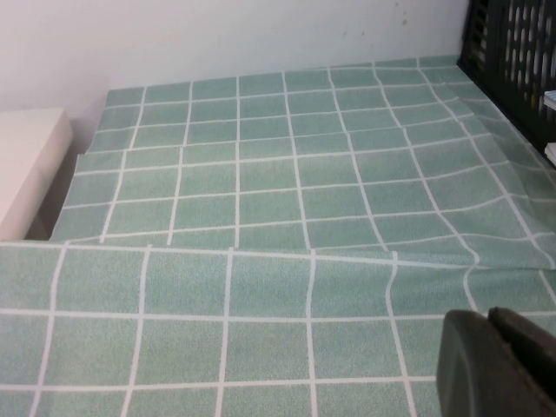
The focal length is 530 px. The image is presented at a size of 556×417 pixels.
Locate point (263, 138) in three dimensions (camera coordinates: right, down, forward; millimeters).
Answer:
(-15, -70, 485)

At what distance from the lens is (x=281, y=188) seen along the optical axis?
421 millimetres

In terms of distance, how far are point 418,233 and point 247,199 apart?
0.434 feet

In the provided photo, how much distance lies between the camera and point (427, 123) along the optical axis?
0.480 metres

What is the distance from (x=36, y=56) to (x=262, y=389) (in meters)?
0.446

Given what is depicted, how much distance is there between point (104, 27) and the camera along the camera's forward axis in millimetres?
539

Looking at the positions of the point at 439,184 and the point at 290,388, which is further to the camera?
the point at 439,184

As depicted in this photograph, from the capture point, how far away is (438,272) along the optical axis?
0.316 m

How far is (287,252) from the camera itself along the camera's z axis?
31.5 centimetres

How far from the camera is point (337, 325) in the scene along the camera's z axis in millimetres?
309

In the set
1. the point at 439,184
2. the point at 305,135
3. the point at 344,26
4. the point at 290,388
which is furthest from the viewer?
the point at 344,26

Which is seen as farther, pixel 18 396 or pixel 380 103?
pixel 380 103

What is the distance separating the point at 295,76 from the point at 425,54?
14.8 centimetres

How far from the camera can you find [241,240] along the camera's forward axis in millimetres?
375

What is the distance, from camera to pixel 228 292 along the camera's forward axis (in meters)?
0.314

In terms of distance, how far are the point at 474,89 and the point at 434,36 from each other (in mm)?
84

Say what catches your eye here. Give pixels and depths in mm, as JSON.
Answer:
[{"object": "table", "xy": [261, 200], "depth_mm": 411}]

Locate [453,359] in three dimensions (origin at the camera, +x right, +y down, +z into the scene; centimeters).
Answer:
(3.4, 2.9, 10.5)
